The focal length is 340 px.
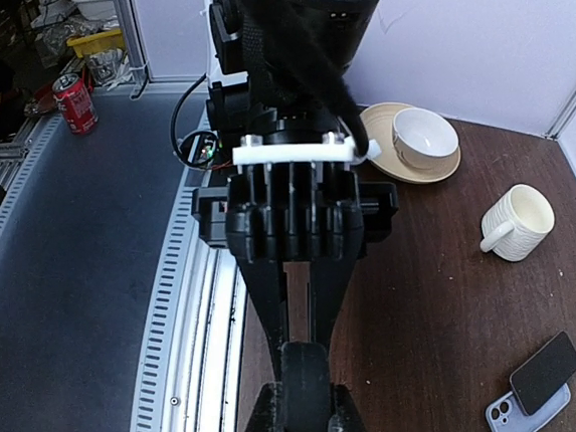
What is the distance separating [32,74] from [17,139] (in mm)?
2304

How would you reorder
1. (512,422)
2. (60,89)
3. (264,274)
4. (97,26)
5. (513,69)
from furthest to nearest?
1. (97,26)
2. (513,69)
3. (60,89)
4. (512,422)
5. (264,274)

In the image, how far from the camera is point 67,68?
71.3cm

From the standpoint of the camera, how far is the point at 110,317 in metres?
0.403

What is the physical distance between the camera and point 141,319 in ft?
1.328

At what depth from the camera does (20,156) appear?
1.790ft

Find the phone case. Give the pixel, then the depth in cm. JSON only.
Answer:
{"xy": [515, 424], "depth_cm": 32.4}

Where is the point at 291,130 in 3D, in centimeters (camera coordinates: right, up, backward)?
(0.1, 4.4, -17.0)

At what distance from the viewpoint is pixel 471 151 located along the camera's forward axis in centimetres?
60.1

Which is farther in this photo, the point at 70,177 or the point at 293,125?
the point at 70,177

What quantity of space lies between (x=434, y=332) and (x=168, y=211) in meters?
0.419

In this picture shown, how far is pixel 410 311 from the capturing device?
424 millimetres

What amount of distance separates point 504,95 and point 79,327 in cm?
93.1

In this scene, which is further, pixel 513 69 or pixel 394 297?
pixel 513 69

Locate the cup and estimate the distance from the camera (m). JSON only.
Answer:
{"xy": [423, 133], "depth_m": 0.545}

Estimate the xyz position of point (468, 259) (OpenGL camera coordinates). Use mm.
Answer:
(276, -67, -468)

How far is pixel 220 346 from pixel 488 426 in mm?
366

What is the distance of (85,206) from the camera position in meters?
0.497

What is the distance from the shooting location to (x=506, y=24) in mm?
503
